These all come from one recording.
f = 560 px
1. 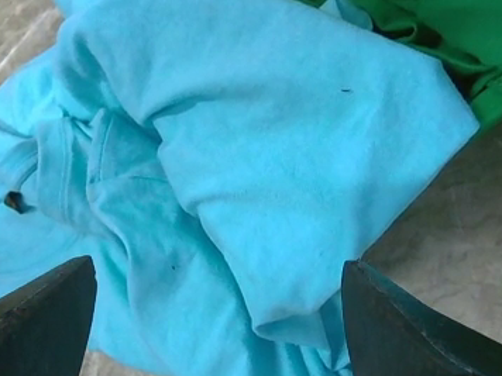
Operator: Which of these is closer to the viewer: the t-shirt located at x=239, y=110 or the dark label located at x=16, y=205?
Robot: t-shirt
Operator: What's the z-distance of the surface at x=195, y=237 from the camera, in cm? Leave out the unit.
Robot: 27.8
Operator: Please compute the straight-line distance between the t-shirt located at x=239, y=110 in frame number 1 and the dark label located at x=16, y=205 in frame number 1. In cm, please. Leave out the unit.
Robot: 22.7
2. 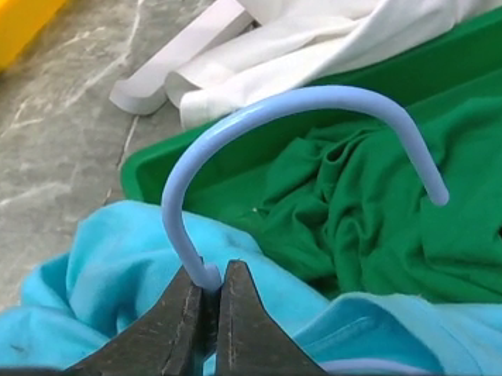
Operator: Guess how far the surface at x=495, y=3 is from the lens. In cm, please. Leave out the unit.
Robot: 42.1
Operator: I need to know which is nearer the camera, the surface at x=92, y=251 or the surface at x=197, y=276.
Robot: surface at x=197, y=276
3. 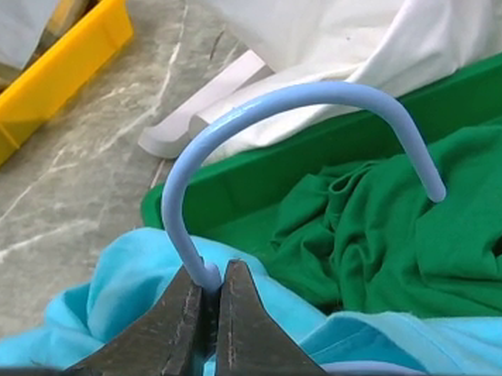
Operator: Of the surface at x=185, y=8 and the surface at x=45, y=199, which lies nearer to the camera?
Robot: surface at x=45, y=199
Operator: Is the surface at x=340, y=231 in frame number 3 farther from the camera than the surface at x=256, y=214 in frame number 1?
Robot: yes
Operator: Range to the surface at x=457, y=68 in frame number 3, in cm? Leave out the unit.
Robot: 40.6
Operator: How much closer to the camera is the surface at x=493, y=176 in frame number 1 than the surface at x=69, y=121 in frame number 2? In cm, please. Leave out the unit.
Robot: 20.7
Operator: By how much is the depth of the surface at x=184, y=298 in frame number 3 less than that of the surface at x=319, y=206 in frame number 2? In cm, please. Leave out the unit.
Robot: 23.6
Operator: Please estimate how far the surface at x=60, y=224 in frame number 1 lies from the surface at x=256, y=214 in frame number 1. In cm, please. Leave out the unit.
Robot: 19.1
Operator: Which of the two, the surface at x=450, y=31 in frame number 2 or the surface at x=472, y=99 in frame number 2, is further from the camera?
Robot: surface at x=450, y=31 in frame number 2
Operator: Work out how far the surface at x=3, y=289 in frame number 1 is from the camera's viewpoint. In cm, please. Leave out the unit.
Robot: 39.8
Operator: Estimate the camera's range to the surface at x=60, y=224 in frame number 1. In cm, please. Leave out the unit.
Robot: 37.5
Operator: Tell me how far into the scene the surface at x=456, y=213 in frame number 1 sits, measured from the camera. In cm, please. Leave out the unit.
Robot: 26.6
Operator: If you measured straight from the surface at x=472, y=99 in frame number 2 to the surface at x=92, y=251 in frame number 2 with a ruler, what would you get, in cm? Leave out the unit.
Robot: 24.5
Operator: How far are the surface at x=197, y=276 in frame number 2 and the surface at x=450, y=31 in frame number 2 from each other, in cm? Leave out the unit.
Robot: 32.5
